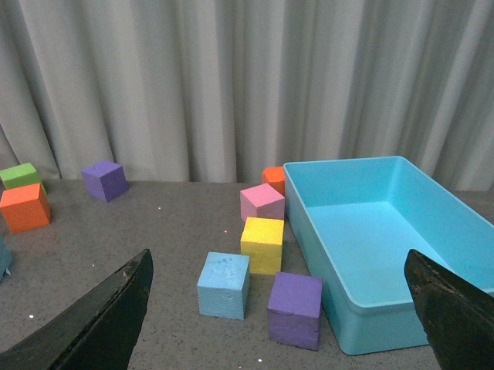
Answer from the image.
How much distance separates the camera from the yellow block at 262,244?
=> Approx. 432 mm
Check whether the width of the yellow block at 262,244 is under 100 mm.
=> Yes
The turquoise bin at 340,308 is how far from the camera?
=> Approx. 341 mm
